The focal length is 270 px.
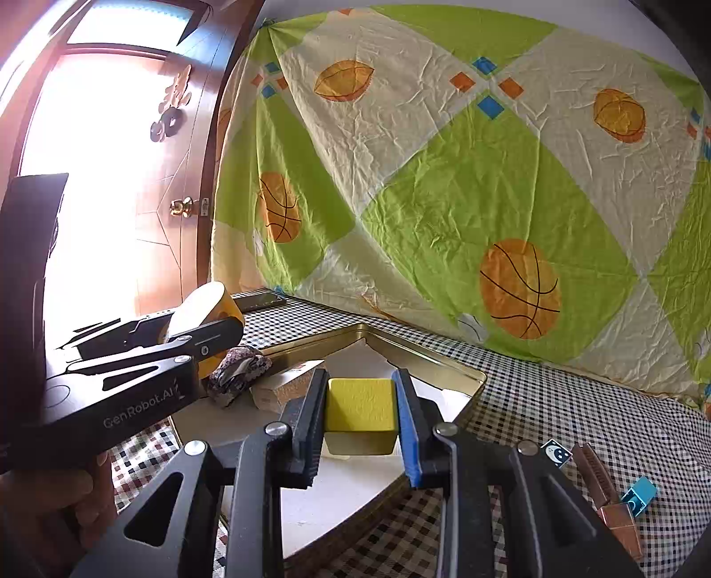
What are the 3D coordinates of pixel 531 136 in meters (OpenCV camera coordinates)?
(0.281, -0.277, 0.315)

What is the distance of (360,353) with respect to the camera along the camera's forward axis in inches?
14.74

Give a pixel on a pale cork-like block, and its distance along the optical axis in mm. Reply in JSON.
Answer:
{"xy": [284, 387], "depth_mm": 238}

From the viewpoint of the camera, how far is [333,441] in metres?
0.10

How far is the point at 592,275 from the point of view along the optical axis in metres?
0.32

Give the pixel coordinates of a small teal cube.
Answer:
[640,494]

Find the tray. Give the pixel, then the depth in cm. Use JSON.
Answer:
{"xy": [426, 353], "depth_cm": 33.2}

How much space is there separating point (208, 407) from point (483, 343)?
438 mm

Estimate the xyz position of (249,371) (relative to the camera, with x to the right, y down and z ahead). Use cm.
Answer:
(-10.1, 6.0, 23.3)

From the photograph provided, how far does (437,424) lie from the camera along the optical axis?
7.8cm

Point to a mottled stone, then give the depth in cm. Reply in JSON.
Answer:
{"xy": [240, 369], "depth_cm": 22.0}

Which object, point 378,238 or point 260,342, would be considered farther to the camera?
point 378,238

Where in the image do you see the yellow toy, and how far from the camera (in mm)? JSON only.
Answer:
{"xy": [200, 306], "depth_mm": 154}

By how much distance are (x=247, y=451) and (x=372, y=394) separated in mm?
54

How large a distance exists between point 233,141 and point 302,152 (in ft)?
0.75

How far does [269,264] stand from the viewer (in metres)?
0.61

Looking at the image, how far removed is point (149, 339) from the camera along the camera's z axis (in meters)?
0.14

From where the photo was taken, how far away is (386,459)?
0.20 meters

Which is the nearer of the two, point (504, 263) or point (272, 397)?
point (272, 397)

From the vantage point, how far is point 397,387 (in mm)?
106

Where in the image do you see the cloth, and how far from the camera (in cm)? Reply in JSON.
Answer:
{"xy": [577, 408], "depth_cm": 28.2}

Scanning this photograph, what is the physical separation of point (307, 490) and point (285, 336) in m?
0.29

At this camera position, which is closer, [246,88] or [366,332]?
[366,332]
